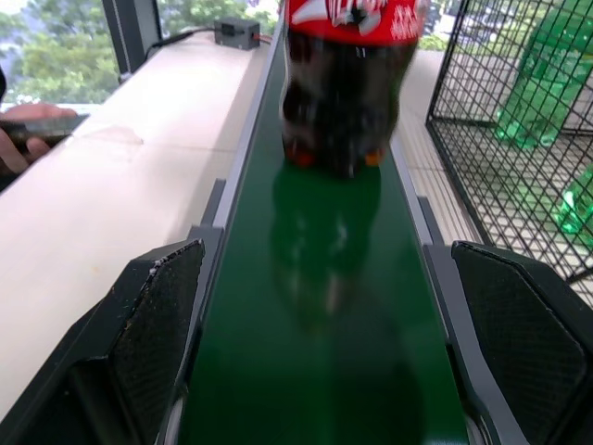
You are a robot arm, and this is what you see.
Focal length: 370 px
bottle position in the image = (343,103)
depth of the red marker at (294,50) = can't see any red marker
